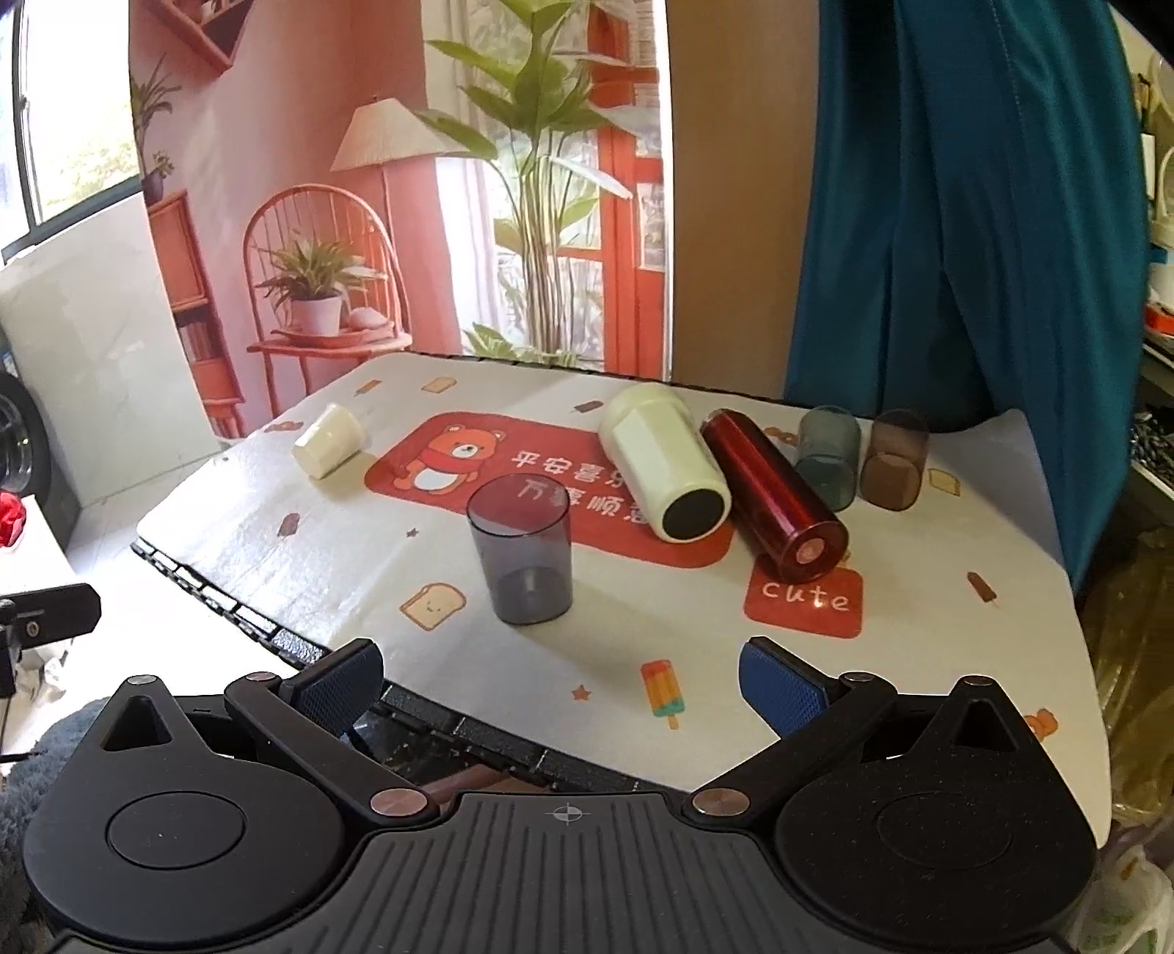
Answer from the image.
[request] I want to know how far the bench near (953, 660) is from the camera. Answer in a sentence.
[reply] That's 31.9 cm.
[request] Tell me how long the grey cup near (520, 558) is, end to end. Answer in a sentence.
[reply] I'd put the grey cup near (520, 558) at 10.7 cm.
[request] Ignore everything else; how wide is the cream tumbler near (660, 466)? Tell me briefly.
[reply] 7.5 cm
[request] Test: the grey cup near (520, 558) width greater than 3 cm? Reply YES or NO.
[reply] YES
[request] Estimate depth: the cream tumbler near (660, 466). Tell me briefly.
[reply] Depth: 42.9 cm.
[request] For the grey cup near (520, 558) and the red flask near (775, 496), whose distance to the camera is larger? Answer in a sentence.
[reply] My answer is the red flask.
